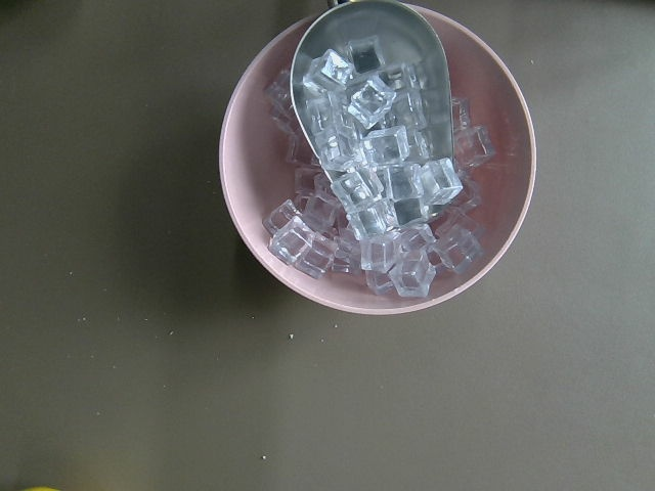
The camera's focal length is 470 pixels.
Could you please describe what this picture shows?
A pink bowl filled with clear, ice-like cubes sits on a plain grey-brown surface, with a metal scoop holding some of the cubes inside it.
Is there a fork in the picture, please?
No, there is no fork in view.
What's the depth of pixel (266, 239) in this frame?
12.9 inches
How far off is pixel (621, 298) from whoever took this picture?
15.2 inches
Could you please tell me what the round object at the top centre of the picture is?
It is a pink bowl.
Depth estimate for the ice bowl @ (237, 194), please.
12.1 inches
